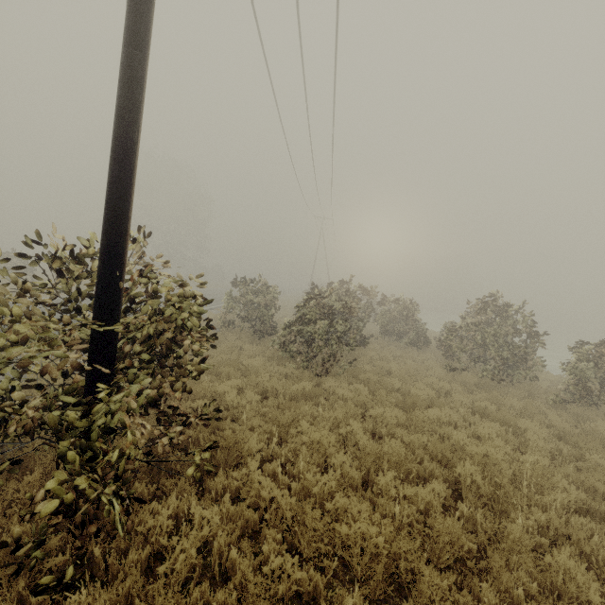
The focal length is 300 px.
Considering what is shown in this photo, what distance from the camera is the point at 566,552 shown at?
11.9 ft

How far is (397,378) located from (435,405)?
1.40m

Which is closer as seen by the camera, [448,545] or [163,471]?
[448,545]

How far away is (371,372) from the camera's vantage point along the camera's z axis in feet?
35.9

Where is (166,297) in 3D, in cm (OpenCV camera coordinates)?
(-182, -7, 406)

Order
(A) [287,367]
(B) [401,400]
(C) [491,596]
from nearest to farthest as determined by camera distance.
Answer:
(C) [491,596]
(B) [401,400]
(A) [287,367]

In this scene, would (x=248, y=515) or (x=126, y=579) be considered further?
(x=248, y=515)

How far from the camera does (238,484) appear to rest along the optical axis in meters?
4.68

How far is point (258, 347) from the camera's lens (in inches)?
509

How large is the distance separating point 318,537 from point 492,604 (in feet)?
6.57

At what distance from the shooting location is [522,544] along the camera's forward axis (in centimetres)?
403

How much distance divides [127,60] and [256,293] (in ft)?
39.0

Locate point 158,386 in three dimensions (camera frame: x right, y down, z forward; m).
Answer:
(-2.19, 1.27, 4.60)

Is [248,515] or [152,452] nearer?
[248,515]

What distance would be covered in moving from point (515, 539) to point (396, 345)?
13302 millimetres

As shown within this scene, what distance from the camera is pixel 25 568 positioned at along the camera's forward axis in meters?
2.99

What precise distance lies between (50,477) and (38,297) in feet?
8.11

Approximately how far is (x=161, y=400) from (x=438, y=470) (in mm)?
5139

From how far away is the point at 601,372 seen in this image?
9.88 m

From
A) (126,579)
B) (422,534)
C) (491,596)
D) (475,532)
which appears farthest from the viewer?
(475,532)

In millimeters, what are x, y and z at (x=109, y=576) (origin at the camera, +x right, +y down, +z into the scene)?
(-2021, 2861, 3162)

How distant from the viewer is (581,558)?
4172 mm
